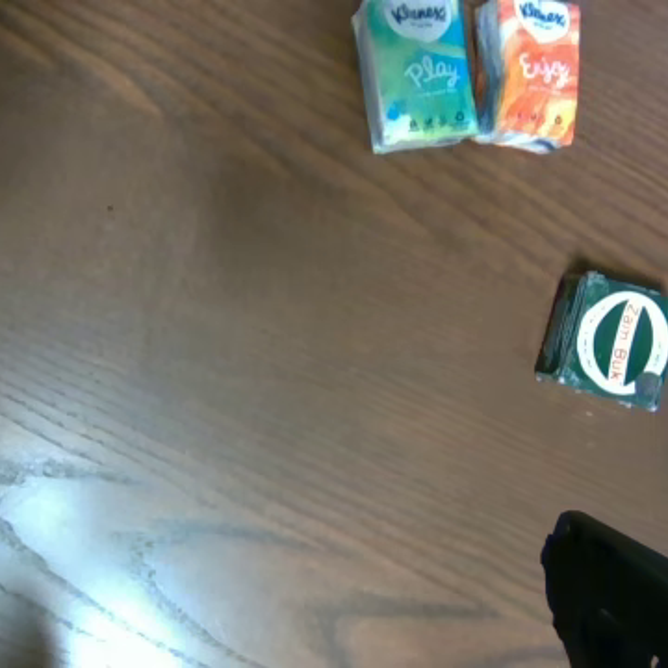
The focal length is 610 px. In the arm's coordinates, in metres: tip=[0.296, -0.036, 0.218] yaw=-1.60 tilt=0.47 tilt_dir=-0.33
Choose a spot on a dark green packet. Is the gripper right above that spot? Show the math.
Dark green packet: at (605, 355)
Going straight down, the gripper lands at: (184, 393)
Error right in the image ≈ 0.224 m
Error up in the image ≈ 0.023 m
Image right, in the arm's axes = (cos(yaw), sin(yaw)) = (cos(-1.60), sin(-1.60)) = (-0.029, -1.000)
Image up, in the arm's axes = (-sin(yaw), cos(yaw)) = (1.000, -0.029)
Move = error right × image right + error up × image up = 0.224 × (-0.029, -1.000) + 0.023 × (1.000, -0.029) = (0.017, -0.225) m
Target = tip + move = (0.296, -0.036) + (0.017, -0.225) = (0.313, -0.261) m
Length of the move = √(0.017² + (-0.225)²) = 0.226 m
Lined up (within 0.02 m)? 0.226 ≥ 0.02, so no
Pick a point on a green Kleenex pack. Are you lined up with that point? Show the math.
Green Kleenex pack: at (412, 36)
Going straight down, the gripper lands at: (184, 393)
Error right in the image ≈ 0.111 m
Error up in the image ≈ 0.182 m
Image right, in the arm's axes = (cos(yaw), sin(yaw)) = (cos(-1.60), sin(-1.60)) = (-0.029, -1.000)
Image up, in the arm's axes = (-sin(yaw), cos(yaw)) = (1.000, -0.029)
Move = error right × image right + error up × image up = 0.111 × (-0.029, -1.000) + 0.182 × (1.000, -0.029) = (0.179, -0.116) m
Target = tip + move = (0.296, -0.036) + (0.179, -0.116) = (0.475, -0.152) m
Length of the move = √(0.179² + (-0.116)²) = 0.213 m
Lined up (within 0.02 m)? 0.213 ≥ 0.02, so no
